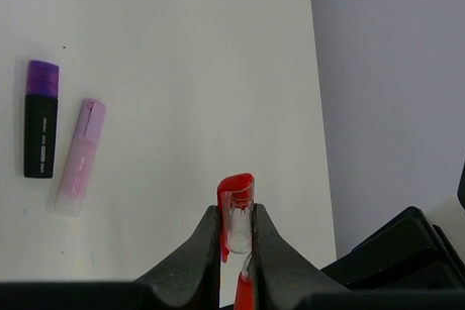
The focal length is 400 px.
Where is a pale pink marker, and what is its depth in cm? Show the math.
Location: (82, 155)
Opposite edges: (66, 213), (96, 100)
Size in the image = sqrt((96 - 66)^2 + (213 - 100)^2) = 117 px
Actual size: about 11.3 cm
Distance = focal length * actual size / size in the image = 400 * 11.3 / 117 = 38.6 cm
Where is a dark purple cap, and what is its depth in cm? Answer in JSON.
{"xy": [41, 72], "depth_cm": 35.1}
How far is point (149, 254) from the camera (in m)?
0.44
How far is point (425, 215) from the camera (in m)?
0.22
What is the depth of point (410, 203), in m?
0.78
